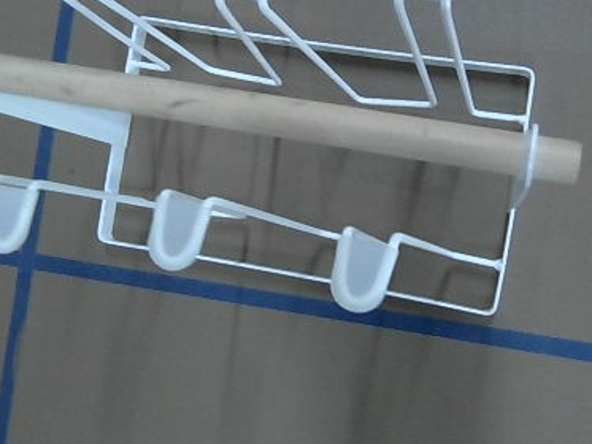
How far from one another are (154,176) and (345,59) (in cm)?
13.0

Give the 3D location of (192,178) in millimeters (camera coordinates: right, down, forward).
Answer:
(-59, -25, 431)

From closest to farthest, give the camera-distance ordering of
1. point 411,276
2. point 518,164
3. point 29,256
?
point 518,164 → point 411,276 → point 29,256

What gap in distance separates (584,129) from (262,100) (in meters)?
0.213

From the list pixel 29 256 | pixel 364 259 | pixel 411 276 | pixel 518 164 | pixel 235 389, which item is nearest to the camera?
pixel 518 164

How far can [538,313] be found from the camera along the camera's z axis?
0.382m

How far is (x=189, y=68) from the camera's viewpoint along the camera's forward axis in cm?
43.0

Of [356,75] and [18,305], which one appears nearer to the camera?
[356,75]

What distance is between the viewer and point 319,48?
40.8 cm

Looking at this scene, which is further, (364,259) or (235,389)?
(235,389)

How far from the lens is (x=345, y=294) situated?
0.812ft

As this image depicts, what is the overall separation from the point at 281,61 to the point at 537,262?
18.0cm

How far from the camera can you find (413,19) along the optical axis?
1.319 ft

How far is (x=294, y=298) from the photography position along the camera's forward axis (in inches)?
16.35

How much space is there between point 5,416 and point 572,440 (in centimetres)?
32.7

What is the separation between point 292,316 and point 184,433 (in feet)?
0.304

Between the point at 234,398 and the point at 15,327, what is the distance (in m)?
0.143

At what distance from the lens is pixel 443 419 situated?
0.394 m

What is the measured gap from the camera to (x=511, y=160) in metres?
0.218

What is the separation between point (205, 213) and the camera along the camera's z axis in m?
0.264

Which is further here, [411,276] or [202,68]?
[202,68]

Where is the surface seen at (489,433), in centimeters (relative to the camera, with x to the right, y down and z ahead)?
(10.3, 11.3, 38.8)

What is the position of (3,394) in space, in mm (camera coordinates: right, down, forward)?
(-174, 103, 459)
